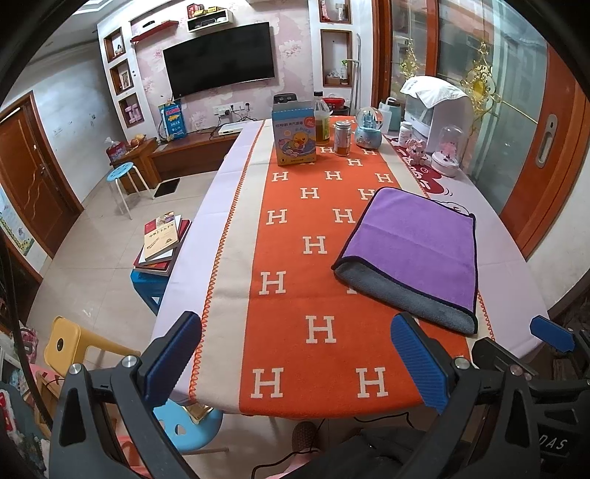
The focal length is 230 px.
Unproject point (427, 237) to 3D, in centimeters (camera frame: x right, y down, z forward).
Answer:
(29.3, -2.7, 43.5)

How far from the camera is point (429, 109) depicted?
58.8 cm

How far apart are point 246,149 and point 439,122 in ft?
2.367

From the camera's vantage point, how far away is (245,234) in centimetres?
48.2

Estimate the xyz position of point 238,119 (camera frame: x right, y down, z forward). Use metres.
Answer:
(-0.585, -1.396, 2.093)

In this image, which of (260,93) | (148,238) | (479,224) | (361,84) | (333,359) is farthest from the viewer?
(260,93)

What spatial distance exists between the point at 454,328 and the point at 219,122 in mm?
2570

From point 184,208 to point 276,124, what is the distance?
1.571 metres

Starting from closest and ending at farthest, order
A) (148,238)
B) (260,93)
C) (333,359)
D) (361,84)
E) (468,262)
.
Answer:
(333,359), (468,262), (148,238), (361,84), (260,93)

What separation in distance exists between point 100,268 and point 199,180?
131.0cm

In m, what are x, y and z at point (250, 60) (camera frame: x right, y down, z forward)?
(-0.413, -1.806, 1.573)

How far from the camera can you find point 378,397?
255 millimetres

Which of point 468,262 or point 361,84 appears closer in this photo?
point 468,262

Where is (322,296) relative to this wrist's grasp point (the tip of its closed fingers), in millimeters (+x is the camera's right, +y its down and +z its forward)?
(48, 44, 243)

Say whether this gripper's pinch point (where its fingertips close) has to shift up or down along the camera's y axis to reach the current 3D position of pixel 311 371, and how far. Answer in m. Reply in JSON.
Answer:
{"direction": "down", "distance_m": 0.141}

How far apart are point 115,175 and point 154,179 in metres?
0.558

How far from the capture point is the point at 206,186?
2004 mm

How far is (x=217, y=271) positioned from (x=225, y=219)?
0.494 ft

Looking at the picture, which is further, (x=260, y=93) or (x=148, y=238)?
(x=260, y=93)

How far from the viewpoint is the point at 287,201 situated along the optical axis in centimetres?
54.5

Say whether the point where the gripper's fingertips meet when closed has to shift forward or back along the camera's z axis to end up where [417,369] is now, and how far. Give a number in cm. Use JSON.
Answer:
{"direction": "back", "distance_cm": 5.2}

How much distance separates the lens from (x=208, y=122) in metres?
2.099

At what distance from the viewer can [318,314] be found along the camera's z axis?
1.156ft

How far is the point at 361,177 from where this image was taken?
0.603 meters

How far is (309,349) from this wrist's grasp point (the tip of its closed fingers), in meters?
0.220

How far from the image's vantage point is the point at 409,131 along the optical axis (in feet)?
2.243

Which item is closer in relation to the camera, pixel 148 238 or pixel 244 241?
pixel 244 241
